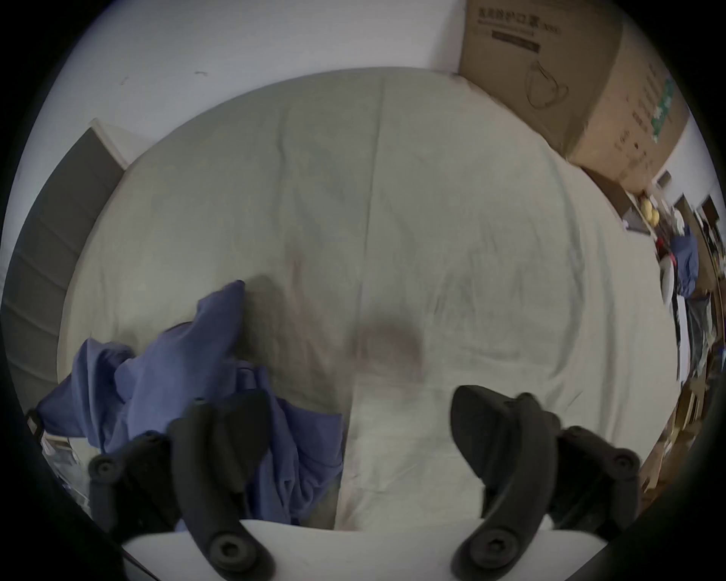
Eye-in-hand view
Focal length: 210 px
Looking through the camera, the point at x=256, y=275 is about 6 inches away.
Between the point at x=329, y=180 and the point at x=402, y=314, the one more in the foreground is the point at x=402, y=314.
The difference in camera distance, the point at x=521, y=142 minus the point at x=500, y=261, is 3 inches.
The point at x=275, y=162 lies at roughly 9 inches from the camera.
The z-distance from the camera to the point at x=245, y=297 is 6 inches.
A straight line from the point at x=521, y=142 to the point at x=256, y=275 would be 17 inches long.
